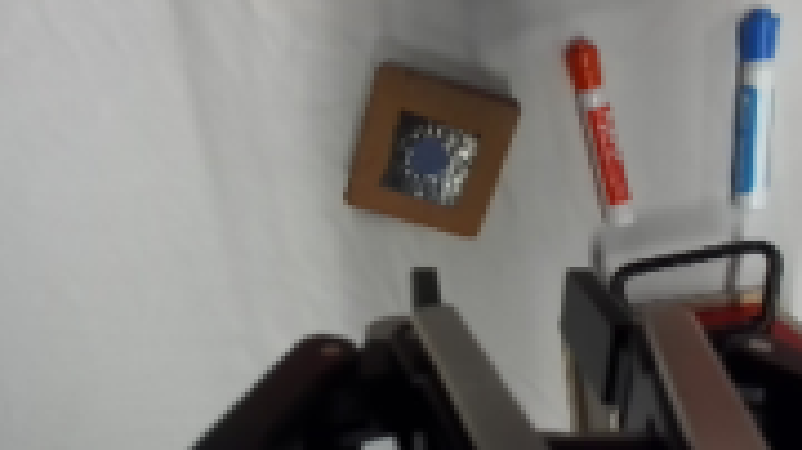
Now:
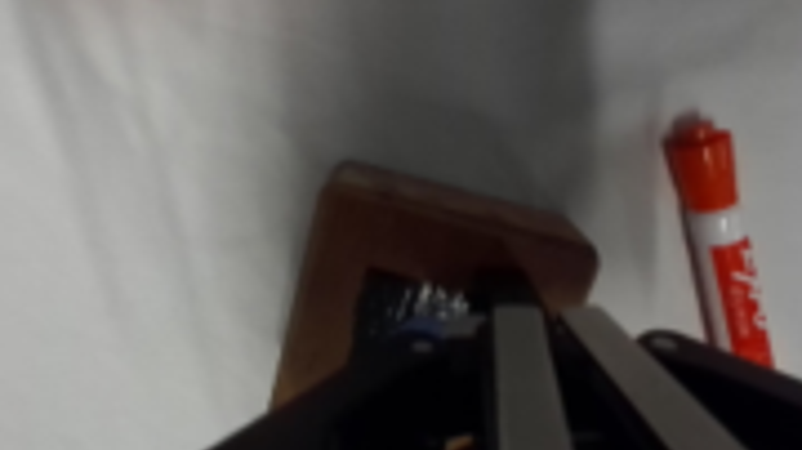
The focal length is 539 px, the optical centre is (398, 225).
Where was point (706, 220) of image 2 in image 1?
[585, 95]
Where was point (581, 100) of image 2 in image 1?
[517, 27]
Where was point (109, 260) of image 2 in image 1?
[252, 119]
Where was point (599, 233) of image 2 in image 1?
[525, 100]
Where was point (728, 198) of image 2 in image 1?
[596, 82]
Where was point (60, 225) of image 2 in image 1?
[226, 97]
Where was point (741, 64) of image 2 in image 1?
[604, 7]
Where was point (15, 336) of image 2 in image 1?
[195, 165]
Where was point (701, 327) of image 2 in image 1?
[588, 163]
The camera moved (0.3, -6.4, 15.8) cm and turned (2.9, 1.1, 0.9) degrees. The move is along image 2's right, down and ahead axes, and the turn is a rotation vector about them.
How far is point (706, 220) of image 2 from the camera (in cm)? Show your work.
Same point in image 1: (585, 95)
Lens distortion: small
Without the rotation = (585, 95) rotated by (-2.9, -1.1, -0.9) degrees = (570, 121)
Parallax in x = 570 − 706 = -136 px
Pixels from centre = 570 − 398 = 172 px
Depth = (focal length × move right − pixels from centre × move ahead) / parallax = (539 × 0.3 − 172 × 15.8) / (-136) = (161.7 − 2717.6) / (-136) = -2555.9 / (-136) = 18.8 cm
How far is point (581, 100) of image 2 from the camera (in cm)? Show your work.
Same point in image 1: (517, 27)
Lens distortion: small
Without the rotation = (517, 27) rotated by (-2.9, -1.1, -0.9) degrees = (501, 56)
Parallax in x = 501 − 581 = -80 px
Pixels from centre = 501 − 398 = 103 px
Depth = (focal length × move right − pixels from centre × move ahead) / parallax = (539 × 0.3 − 103 × 15.8) / (-80) = (161.7 − 1627.4) / (-80) = -1465.7 / (-80) = 18.3 cm
